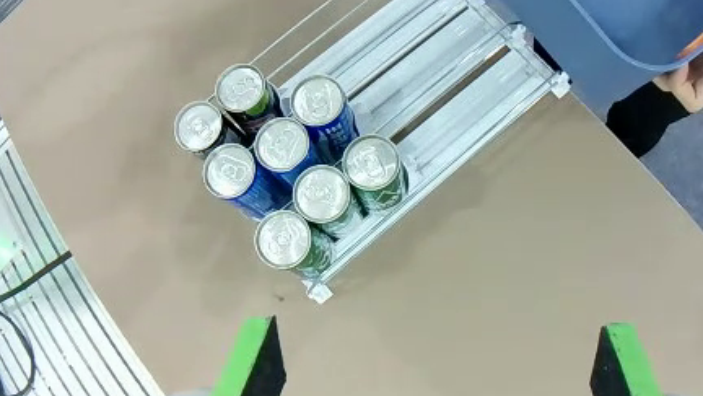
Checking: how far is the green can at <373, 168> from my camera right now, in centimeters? 51.4 centimeters from the camera.
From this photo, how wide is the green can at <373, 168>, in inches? It measures about 1.9 inches.
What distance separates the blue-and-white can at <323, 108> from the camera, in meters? The camera is 0.529 meters from the blue-and-white can at <323, 108>.
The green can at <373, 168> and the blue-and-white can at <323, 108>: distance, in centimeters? Around 7.5 centimeters, point to point.
